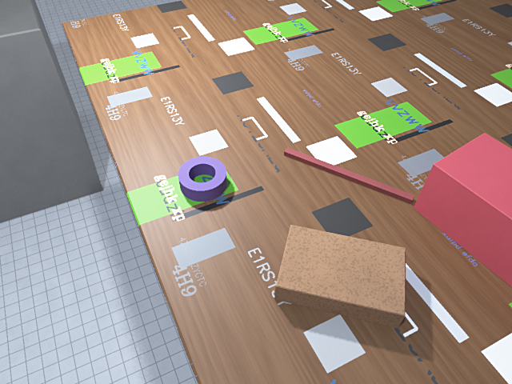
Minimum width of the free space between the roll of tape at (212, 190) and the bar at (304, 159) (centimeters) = 8.4
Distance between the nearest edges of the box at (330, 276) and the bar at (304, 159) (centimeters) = 8.6
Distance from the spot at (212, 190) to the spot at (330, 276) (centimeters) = 16.8
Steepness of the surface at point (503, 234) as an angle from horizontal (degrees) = 90
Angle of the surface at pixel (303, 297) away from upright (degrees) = 1
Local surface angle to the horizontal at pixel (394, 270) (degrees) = 0
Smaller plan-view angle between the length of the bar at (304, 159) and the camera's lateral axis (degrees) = 30
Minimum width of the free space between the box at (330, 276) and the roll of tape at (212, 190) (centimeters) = 10.0
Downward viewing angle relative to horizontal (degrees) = 48
